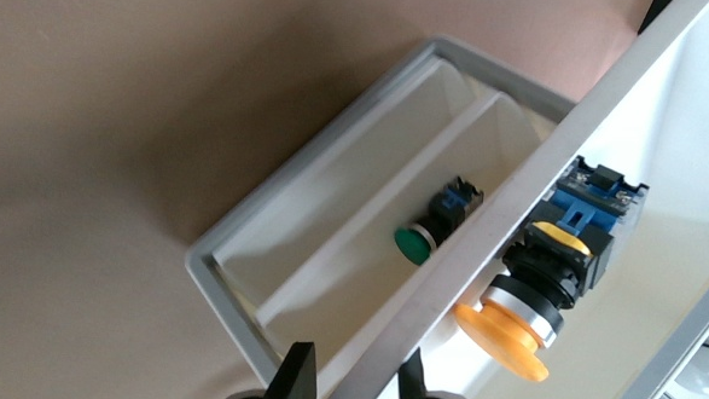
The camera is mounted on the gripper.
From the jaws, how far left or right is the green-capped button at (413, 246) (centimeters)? Right: 3.3 cm.
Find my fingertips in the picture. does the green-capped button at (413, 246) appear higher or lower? Higher.
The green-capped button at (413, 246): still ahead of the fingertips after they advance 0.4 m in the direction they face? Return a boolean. False
